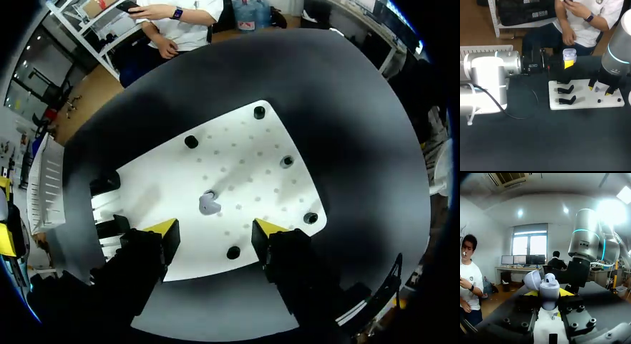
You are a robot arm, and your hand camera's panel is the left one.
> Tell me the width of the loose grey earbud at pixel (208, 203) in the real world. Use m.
Looks like 0.014 m.
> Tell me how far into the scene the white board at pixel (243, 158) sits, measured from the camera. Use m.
Its depth is about 0.152 m.
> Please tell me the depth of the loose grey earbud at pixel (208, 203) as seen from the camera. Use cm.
The camera is 11.6 cm from the loose grey earbud at pixel (208, 203).
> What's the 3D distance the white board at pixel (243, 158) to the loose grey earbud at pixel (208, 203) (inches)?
Best guess: 2.4 in.
